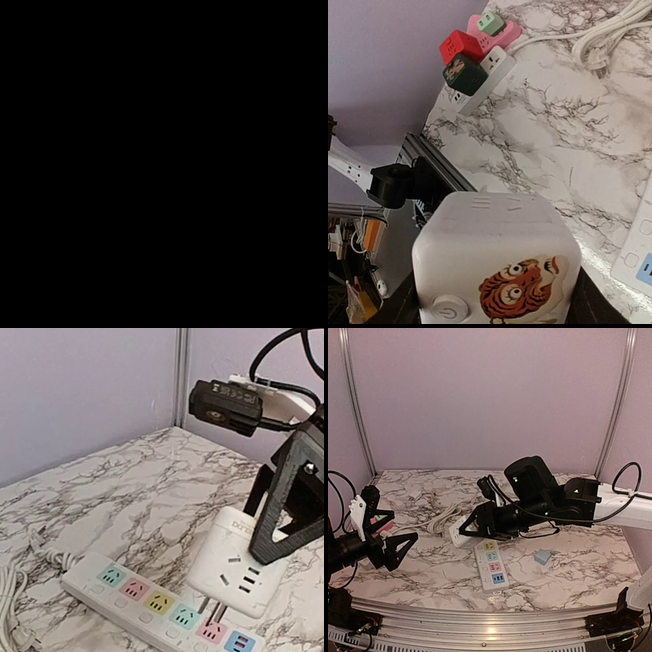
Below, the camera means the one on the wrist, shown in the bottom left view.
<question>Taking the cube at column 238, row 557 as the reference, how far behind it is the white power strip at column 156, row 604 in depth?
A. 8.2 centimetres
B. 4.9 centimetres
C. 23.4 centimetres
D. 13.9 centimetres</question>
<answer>C.</answer>
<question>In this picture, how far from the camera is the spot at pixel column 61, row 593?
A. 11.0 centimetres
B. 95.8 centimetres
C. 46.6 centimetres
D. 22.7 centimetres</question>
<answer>C.</answer>
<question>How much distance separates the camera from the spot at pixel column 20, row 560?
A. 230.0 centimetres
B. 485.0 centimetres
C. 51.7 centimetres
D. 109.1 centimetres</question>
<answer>C.</answer>
